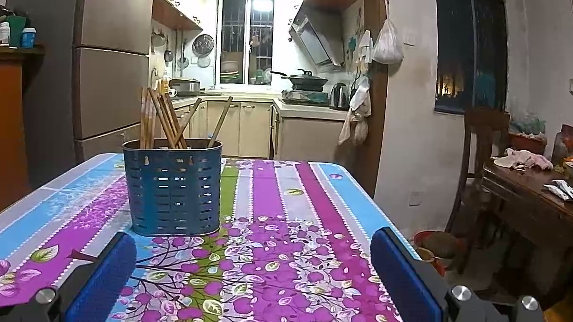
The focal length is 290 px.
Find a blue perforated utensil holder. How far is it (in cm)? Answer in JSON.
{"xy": [172, 186], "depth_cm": 41.0}
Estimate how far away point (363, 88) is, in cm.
159.2
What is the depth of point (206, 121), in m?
3.29
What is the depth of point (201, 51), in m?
3.58
